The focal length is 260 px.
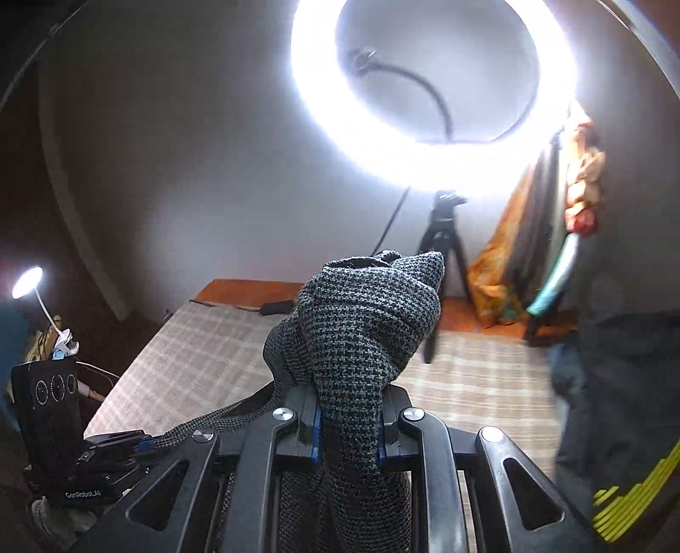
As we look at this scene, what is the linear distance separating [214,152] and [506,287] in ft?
1.586

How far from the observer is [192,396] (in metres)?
0.314

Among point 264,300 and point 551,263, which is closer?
point 551,263

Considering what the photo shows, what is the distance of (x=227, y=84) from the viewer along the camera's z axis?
258 millimetres

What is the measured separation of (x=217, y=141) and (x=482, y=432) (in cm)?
46.1

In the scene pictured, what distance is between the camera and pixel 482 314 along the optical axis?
12.65 inches

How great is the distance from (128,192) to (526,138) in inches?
32.69

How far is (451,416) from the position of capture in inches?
9.48

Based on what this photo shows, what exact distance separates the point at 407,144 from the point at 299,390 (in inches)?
7.94

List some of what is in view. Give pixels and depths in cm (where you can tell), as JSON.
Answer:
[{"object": "black tripod", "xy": [444, 238], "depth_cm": 26.5}, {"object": "pants", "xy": [361, 323], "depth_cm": 9.4}, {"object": "bright ring light", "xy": [429, 89]}, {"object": "small desk lamp", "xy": [28, 283]}]

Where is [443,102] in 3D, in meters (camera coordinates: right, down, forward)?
(0.083, -0.156, 0.159)

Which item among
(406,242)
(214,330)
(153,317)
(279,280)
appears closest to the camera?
(406,242)

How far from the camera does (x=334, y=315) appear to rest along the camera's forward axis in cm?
9.7

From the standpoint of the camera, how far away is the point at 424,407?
25.7 centimetres

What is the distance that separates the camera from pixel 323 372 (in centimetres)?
9.3

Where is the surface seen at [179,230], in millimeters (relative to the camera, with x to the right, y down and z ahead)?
(-381, -147, 515)

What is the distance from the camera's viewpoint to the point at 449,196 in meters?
0.239

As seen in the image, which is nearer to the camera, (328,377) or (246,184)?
(328,377)
